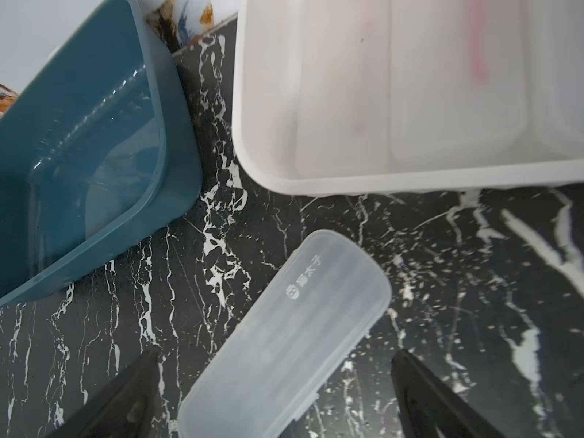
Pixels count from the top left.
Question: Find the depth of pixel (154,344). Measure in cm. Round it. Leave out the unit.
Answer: 25

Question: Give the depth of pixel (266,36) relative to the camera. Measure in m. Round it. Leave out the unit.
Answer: 0.19

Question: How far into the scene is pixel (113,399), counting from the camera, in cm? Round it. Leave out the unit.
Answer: 7

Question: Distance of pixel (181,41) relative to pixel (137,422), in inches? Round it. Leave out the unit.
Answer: 16

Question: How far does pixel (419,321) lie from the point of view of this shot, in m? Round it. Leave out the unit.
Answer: 0.18

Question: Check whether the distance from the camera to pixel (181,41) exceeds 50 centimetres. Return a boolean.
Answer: false

